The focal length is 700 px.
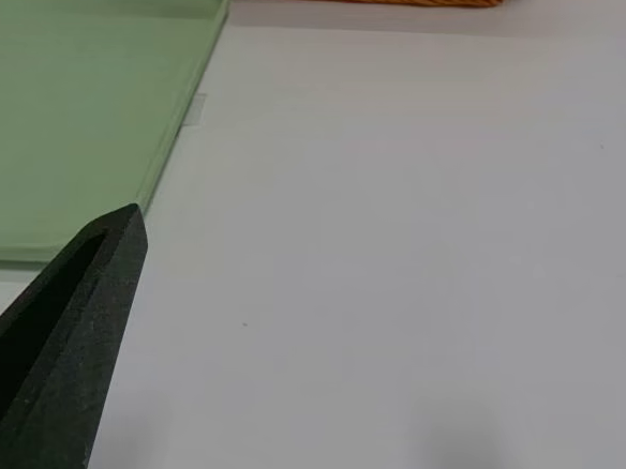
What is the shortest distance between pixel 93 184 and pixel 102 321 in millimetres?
221

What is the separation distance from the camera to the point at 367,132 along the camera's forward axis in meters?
0.343

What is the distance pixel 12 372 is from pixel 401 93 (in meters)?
0.312

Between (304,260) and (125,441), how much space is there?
97 mm

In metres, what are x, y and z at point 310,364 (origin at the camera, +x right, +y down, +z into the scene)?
(-0.001, 0.044, 0.235)

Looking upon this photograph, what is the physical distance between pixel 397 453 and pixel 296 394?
38mm

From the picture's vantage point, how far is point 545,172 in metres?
0.317

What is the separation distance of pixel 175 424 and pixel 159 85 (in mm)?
214

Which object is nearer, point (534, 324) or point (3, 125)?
point (534, 324)

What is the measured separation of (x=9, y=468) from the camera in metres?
0.072

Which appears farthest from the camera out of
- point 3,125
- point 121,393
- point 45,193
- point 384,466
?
point 3,125

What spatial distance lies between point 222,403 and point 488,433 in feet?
0.277

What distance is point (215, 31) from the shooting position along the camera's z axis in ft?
1.348

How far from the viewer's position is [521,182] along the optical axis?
0.312m

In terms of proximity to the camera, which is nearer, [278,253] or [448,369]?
[448,369]

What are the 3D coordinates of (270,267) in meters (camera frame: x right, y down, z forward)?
(-0.016, 0.013, 0.271)

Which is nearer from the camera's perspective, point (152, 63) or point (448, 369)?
point (448, 369)

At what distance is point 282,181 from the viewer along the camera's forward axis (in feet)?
1.029

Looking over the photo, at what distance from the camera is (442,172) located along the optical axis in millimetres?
318

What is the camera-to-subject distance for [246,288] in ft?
0.863

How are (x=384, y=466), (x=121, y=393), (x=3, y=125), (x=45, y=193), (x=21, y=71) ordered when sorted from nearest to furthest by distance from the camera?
(x=384, y=466), (x=121, y=393), (x=45, y=193), (x=3, y=125), (x=21, y=71)

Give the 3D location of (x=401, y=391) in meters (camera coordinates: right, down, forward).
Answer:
(0.029, 0.052, 0.225)

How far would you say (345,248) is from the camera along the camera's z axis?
10.96 inches
